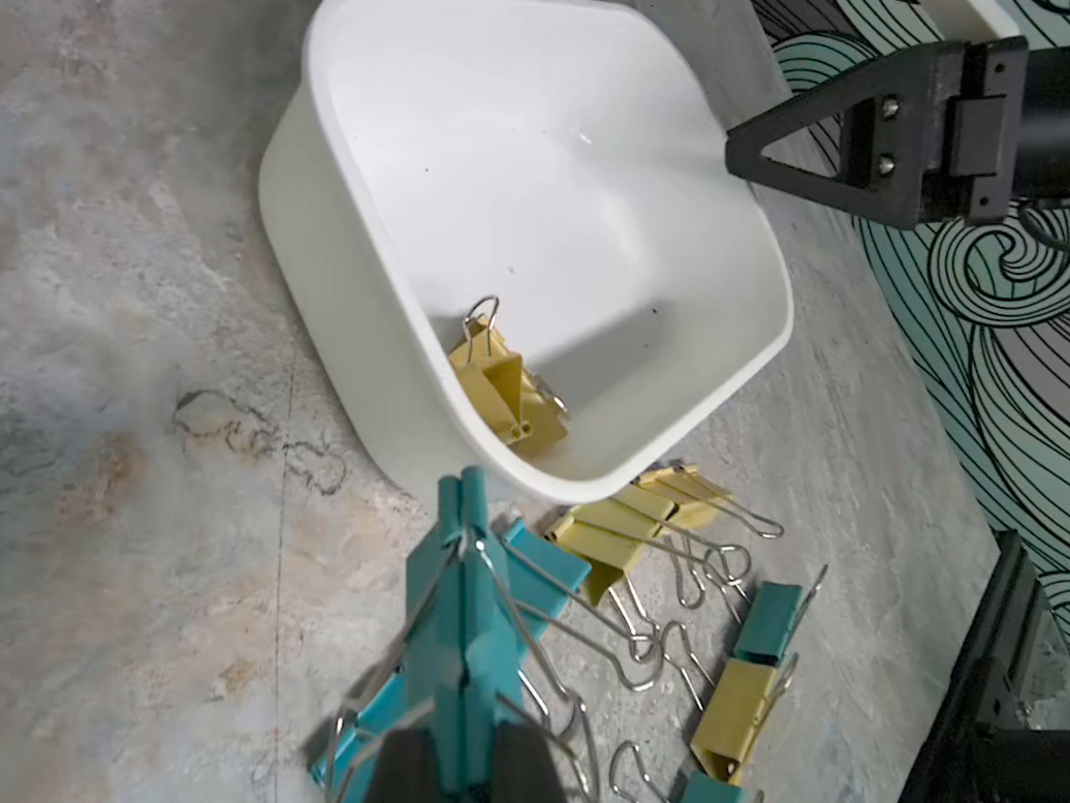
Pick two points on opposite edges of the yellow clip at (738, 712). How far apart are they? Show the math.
Actual size ≈ 5.0 cm
Edges: (708, 773), (762, 665)
Size in pixels = √((762 − 708)² + (773 − 665)²) = 121 px
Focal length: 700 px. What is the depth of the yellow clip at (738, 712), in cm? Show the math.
Distance = focal length × actual size / size in pixels = 700 × 5.0 / 121 = 28.9 cm
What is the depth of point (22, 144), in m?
0.195
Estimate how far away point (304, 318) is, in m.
0.234
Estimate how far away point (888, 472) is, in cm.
50.7
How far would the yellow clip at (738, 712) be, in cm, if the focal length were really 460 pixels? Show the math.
Distance = focal length × actual size / size in pixels = 460 × 5.0 / 121 = 19.0 cm
